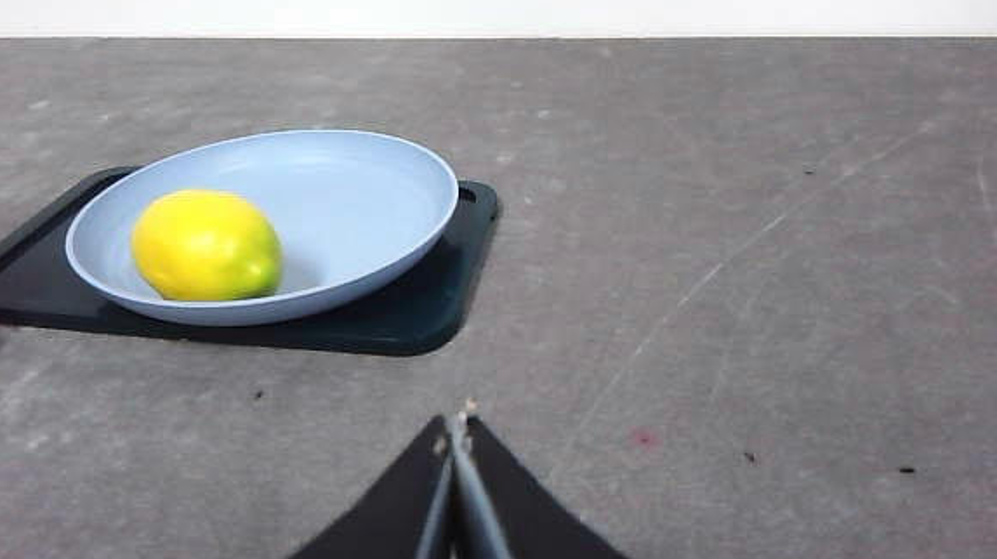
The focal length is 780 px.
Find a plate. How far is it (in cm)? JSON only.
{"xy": [358, 203], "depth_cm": 45.3}
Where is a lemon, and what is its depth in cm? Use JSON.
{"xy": [204, 243], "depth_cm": 33.7}
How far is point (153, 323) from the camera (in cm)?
37.6
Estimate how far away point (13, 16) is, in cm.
85.4
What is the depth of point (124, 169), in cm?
52.6
